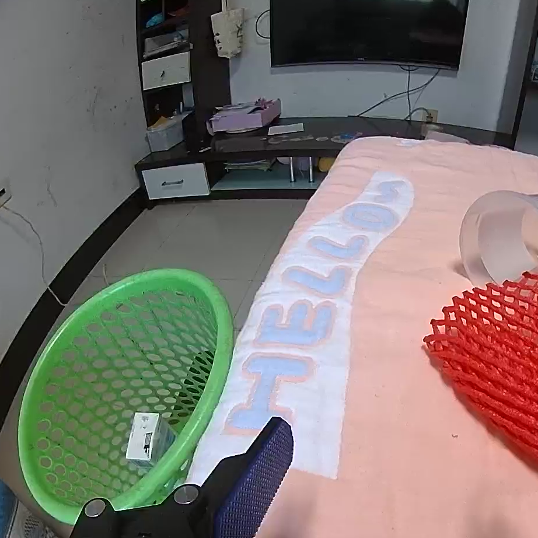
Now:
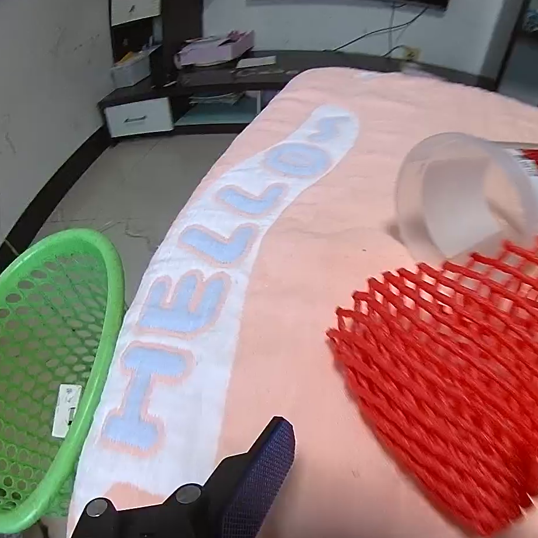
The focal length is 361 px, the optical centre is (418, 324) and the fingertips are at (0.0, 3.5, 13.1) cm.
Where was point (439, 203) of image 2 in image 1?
[489, 246]
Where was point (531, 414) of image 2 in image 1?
out of view
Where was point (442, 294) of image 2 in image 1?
[506, 302]
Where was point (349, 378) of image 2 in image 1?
[446, 368]
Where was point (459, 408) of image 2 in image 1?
[531, 374]
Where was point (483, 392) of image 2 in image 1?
out of view
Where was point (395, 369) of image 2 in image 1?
[482, 352]
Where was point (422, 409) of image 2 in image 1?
[505, 377]
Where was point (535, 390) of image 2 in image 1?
out of view
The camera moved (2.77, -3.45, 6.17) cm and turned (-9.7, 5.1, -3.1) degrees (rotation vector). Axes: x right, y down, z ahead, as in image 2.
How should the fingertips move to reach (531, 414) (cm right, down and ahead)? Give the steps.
Same point in image 1: out of view, so can't triangulate
Estimated depth ≈ 13.8 cm
Right of the camera ≈ 4.6 cm
Down from the camera ≈ 3.7 cm
Offset = (right, down, depth) - fingertips = (4.6, 3.7, 13.8) - (0.0, 3.5, 13.1) = (4.6, 0.2, 0.7) cm
Between the fingers? maybe
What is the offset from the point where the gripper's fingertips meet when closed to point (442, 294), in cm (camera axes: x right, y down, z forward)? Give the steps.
Same point in image 1: (506, 302)
Lens distortion: small
Without the rotation = (506, 302) rotated by (9.7, -5.1, 3.1) degrees = (477, 244)
Parallax in y = 244 - 294 = -50 px
Pixels from centre = 244 - 324 = -80 px
Depth = (focal length * move down - pixels from centre * move ahead) / parallax = (361 * (-3.45) - (-80) * 6.17) / (-50) = (-1245.45 - (-493.6)) / (-50) = -751.85 / (-50) = 15.0 cm
Right of the camera = (x - centre x) * depth / focal length = (442 - 418) * 15.0 / 361 = 1.0 cm
Down from the camera = (y - centre y) * depth / focal length = (294 - 324) * 15.0 / 361 = -1.2 cm
Offset = (right, down, depth) - fingertips = (1.0, -1.2, 15.0) - (0.0, 3.5, 13.1) = (1.0, -4.7, 1.9) cm
Between the fingers? no
